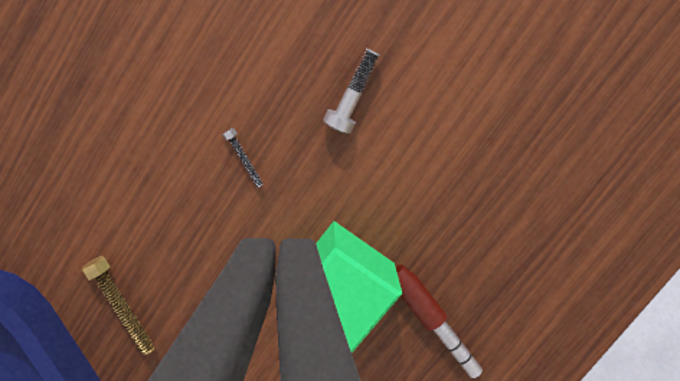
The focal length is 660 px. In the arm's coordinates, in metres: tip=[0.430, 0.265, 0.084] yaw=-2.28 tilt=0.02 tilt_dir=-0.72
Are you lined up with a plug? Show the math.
Plug: at (435, 319)
Spot straight below the gripper: (294, 155)
Gap right in the image ≈ 0.057 m
Gap up in the image ≈ -0.065 m
Image right, in the arm's axes = (cos(yaw), sin(yaw)) = (cos(-2.28), sin(-2.28)) = (-0.651, -0.759)
Image up, in the arm's axes = (-sin(yaw), cos(yaw)) = (0.759, -0.651)
Move = gap right * image right + gap up * image up = 0.057 * (-0.651, -0.759) + (-0.065) * (0.759, -0.651) = (-0.086, -0.001) m
New position = tip + move = (0.430, 0.265) + (-0.086, -0.001) = (0.344, 0.264) m
Distance to move = sqrt((-0.086)^2 + (-0.001)^2) = 0.086 m
Lined up (within 0.02 m)? 0.086 >= 0.02, so no
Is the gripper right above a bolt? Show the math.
Bolt: at (242, 156)
Spot straight below the gripper: (294, 155)
Gap right in the image ≈ -0.019 m
Gap up in the image ≈ 0.001 m
Image right, in the arm's axes = (cos(yaw), sin(yaw)) = (cos(-2.28), sin(-2.28)) = (-0.651, -0.759)
Image up, in the arm's axes = (-sin(yaw), cos(yaw)) = (0.759, -0.651)
Move = gap right * image right + gap up * image up = -0.019 * (-0.651, -0.759) + 0.001 * (0.759, -0.651) = (0.013, 0.014) m
New position = tip + move = (0.430, 0.265) + (0.013, 0.014) = (0.443, 0.279) m
Distance to move = sqrt(0.013^2 + 0.014^2) = 0.019 m
Lined up (within 0.02 m)? 0.019 < 0.02, so yes
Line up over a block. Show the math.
Block: at (357, 281)
Spot straight below the gripper: (294, 155)
Gap right in the image ≈ 0.024 m
Gap up in the image ≈ -0.039 m
Image right, in the arm's axes = (cos(yaw), sin(yaw)) = (cos(-2.28), sin(-2.28)) = (-0.651, -0.759)
Image up, in the arm's axes = (-sin(yaw), cos(yaw)) = (0.759, -0.651)
Move = gap right * image right + gap up * image up = 0.024 * (-0.651, -0.759) + (-0.039) * (0.759, -0.651) = (-0.045, 0.007) m
New position = tip + move = (0.430, 0.265) + (-0.045, 0.007) = (0.385, 0.272) m
Distance to move = sqrt((-0.045)^2 + 0.007^2) = 0.046 m
Lined up already (within 0.02 m)? 0.046 >= 0.02, so no
